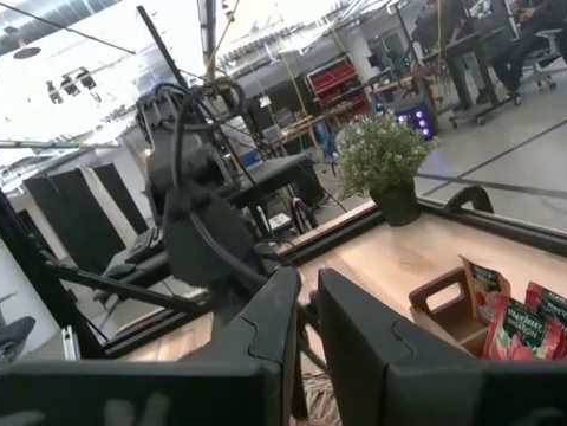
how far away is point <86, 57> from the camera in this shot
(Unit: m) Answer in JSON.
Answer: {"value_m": 3.82}
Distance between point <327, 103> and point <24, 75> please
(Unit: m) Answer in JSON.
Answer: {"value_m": 3.08}
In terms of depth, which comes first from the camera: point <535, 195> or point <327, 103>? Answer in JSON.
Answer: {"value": "point <535, 195>"}
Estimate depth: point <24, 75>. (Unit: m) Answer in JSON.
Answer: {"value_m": 3.66}
